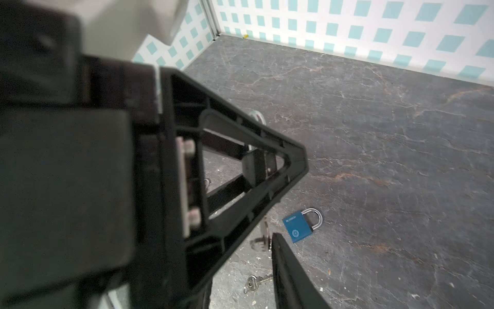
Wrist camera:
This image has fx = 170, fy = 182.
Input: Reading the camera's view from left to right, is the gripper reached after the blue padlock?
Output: No.
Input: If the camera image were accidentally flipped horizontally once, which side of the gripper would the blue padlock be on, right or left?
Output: Left.
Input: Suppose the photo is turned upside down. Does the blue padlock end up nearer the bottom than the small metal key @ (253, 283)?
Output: Yes.
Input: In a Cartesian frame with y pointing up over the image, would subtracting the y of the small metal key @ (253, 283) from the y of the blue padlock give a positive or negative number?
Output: Positive.
